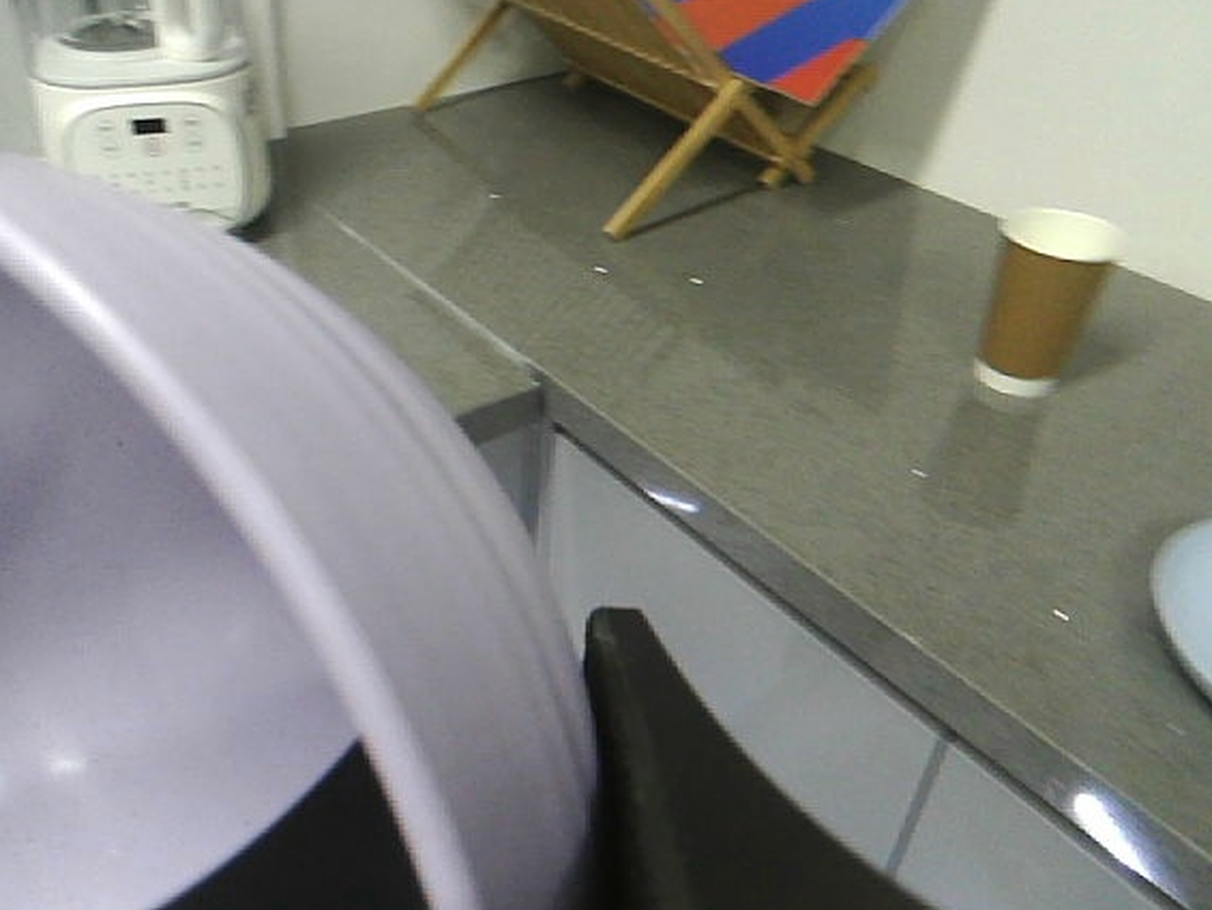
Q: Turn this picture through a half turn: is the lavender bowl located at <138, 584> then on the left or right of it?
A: right
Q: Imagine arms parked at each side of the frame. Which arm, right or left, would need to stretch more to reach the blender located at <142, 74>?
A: right
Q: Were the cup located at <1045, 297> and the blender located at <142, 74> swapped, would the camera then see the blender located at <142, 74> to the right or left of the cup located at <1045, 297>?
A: right
